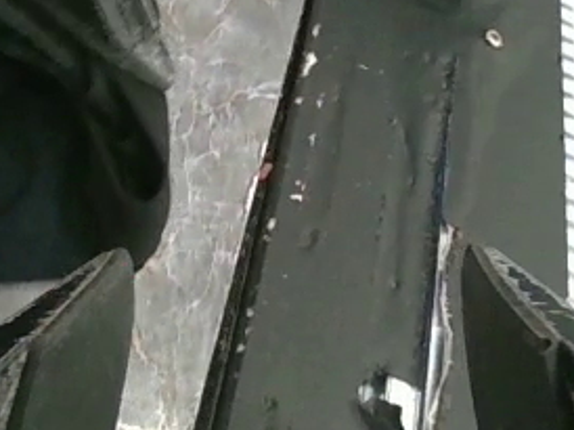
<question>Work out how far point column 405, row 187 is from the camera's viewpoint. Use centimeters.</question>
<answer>29.6 centimeters, roughly.</answer>
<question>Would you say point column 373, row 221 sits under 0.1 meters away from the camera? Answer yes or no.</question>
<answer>No.</answer>
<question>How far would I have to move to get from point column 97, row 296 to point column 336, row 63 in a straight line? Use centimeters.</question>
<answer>It's about 20.7 centimeters.</answer>
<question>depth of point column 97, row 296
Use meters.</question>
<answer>I'd estimate 0.124 meters.</answer>
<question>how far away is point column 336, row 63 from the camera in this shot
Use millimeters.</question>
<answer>About 313 millimeters.</answer>
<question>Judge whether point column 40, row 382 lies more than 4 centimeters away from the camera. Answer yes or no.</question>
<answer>Yes.</answer>
